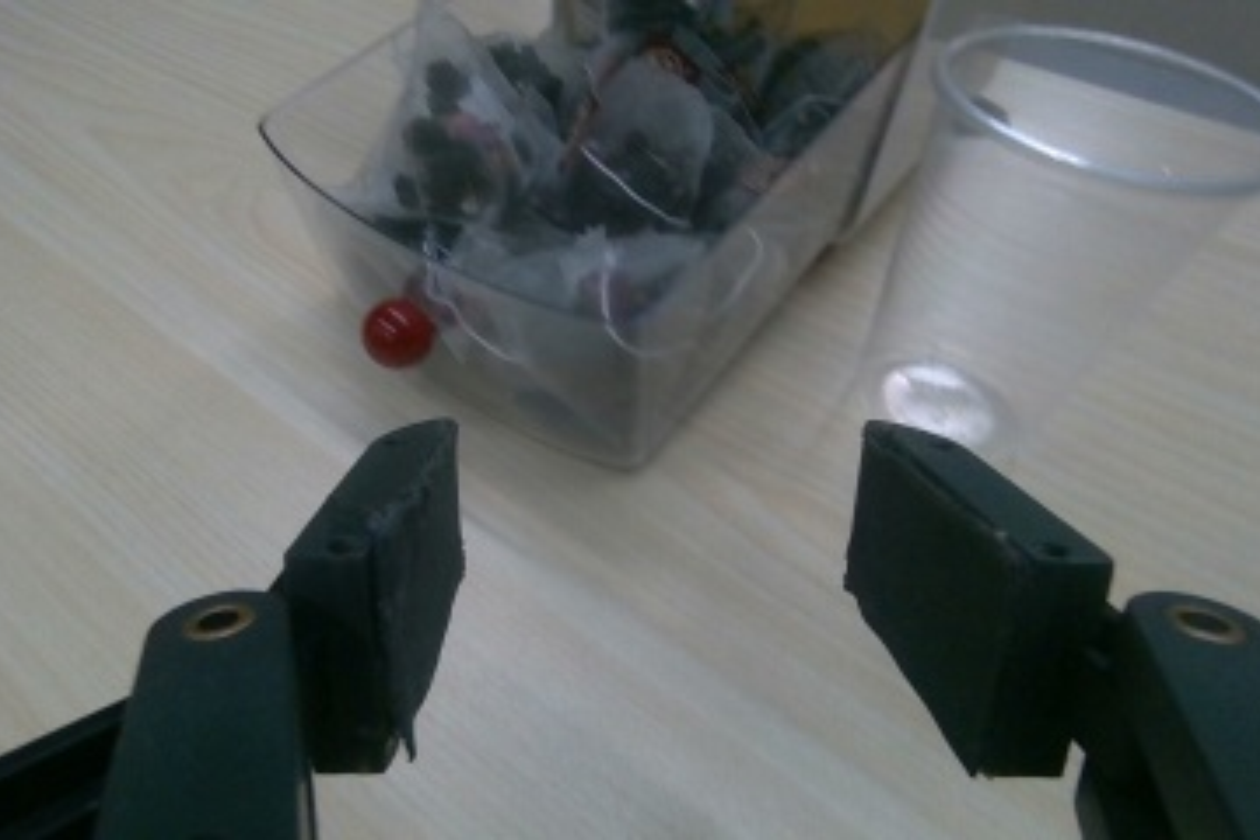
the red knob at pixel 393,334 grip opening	1.6 centimetres
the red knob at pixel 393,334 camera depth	18.1 centimetres
